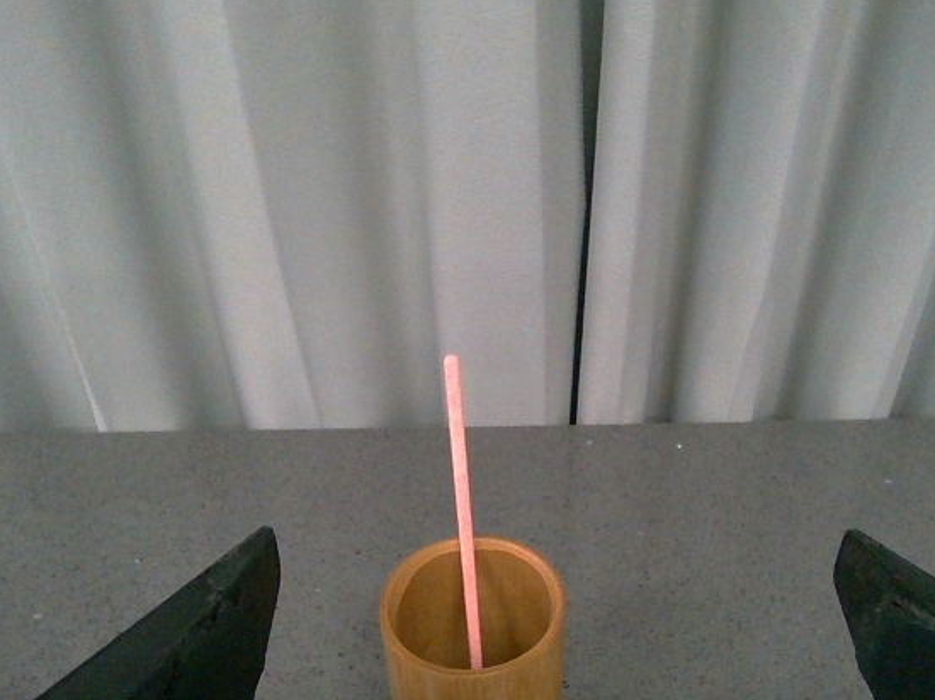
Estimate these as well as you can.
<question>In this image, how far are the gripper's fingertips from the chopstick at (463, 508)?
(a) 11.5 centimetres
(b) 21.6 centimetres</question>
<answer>b</answer>
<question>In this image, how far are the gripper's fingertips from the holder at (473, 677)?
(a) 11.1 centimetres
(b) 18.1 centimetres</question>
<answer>b</answer>
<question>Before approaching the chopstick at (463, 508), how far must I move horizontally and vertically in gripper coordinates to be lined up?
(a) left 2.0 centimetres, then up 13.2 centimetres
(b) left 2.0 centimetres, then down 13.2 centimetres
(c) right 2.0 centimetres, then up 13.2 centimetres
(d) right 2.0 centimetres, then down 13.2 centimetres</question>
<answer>b</answer>
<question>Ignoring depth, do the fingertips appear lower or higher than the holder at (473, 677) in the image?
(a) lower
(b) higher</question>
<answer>b</answer>
